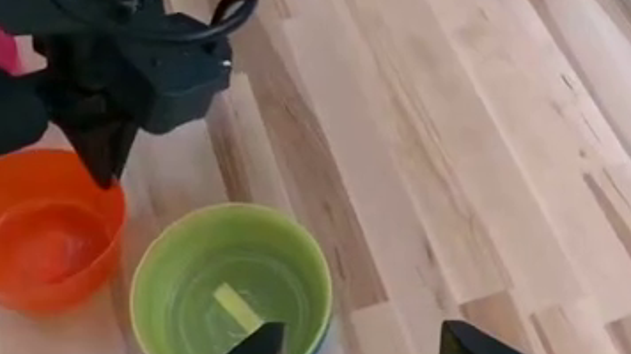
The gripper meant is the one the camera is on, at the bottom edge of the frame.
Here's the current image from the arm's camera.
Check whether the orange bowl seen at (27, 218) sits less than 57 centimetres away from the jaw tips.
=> yep
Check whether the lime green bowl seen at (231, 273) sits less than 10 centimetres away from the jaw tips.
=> nope
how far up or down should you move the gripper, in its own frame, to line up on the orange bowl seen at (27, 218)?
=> down: 7.6 centimetres
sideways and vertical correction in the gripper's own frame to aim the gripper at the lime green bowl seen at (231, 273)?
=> left: 6.9 centimetres, down: 9.9 centimetres
